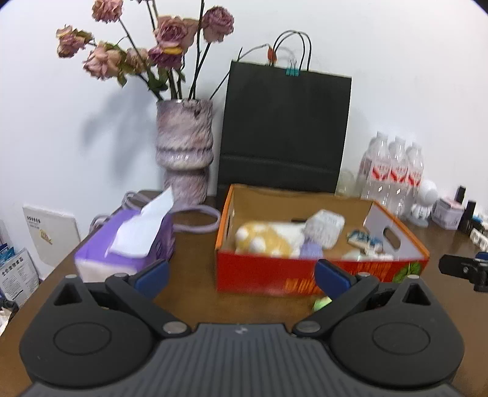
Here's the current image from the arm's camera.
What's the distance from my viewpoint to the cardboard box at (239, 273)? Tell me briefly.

The cardboard box at (239, 273) lies at roughly 0.268 m from the camera.

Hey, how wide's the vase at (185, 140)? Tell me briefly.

The width of the vase at (185, 140) is 0.123 m.

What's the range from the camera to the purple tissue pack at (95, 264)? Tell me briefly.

The distance from the camera to the purple tissue pack at (95, 264) is 0.222 m.

